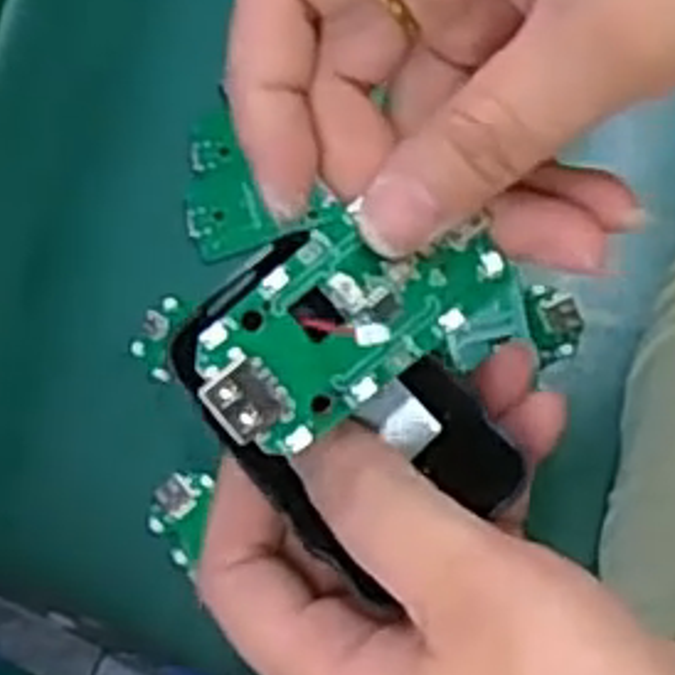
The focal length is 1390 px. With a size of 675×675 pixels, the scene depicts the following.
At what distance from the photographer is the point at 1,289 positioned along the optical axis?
1.821 ft

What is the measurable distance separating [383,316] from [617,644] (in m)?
0.074

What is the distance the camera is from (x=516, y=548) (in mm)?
247

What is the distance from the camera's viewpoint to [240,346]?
26.0 centimetres

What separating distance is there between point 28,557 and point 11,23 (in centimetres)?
21.4

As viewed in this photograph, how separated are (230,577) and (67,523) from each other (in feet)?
0.898

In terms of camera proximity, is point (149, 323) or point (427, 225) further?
point (149, 323)

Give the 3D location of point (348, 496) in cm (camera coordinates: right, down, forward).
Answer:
(0.2, 2.9, 25.5)

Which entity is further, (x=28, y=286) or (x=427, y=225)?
(x=28, y=286)

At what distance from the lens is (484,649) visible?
0.241 m

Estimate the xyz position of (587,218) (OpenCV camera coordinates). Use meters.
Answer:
(0.048, -0.023, 0.265)

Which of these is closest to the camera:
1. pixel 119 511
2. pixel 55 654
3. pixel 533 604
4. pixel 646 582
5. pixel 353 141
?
pixel 533 604

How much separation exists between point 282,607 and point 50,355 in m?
0.301

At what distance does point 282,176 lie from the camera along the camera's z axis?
257 mm

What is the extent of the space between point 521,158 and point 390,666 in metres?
0.095

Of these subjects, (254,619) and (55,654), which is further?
(55,654)

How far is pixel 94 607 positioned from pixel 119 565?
1.8 cm

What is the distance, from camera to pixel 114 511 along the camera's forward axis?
536mm

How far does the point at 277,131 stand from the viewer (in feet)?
0.836

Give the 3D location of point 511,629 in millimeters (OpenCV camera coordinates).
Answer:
(30, 51, 241)

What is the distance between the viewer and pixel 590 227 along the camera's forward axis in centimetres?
26.3

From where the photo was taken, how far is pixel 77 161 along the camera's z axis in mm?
553

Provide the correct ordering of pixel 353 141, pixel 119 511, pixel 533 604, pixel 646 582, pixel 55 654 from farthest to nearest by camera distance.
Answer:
pixel 119 511, pixel 55 654, pixel 646 582, pixel 353 141, pixel 533 604
